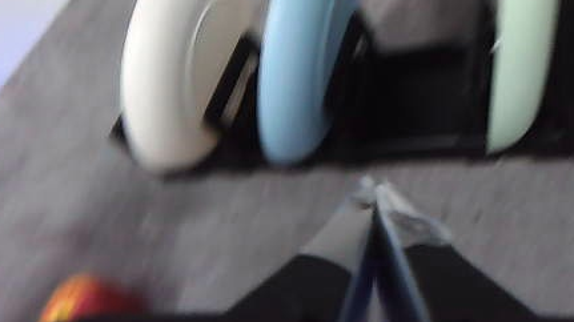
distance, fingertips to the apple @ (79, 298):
389 millimetres
